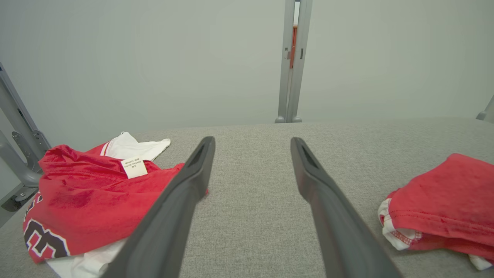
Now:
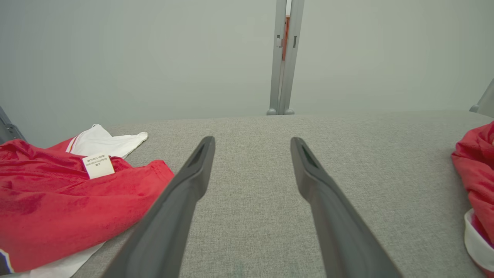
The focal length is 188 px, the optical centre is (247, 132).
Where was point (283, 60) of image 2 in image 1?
[291, 68]
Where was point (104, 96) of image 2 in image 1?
[124, 105]
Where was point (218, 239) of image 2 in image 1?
[238, 230]
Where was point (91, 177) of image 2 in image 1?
[129, 177]
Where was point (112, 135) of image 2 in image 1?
[138, 141]
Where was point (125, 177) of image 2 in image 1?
[156, 177]
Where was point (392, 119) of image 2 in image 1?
[395, 127]
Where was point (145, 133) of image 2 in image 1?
[168, 140]
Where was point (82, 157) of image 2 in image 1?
[120, 160]
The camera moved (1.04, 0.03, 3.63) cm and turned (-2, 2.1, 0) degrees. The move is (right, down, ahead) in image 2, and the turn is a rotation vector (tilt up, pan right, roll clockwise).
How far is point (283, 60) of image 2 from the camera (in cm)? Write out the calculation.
In image 1: (291, 68)
Lens distortion: small
With the camera's turn undone = (291, 68) rotated by (2, -2.1, 0) degrees = (284, 61)
Parallax in x = 284 − 283 = 1 px, too small to triangulate
Estimated depth ≈ 63.8 cm
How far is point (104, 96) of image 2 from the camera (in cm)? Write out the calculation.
In image 1: (124, 105)
Lens distortion: small
With the camera's turn undone = (124, 105) rotated by (2, -2.1, 0) degrees = (113, 97)
Parallax in x = 113 − 104 = 9 px, too small to triangulate
Estimated depth ≈ 64.7 cm
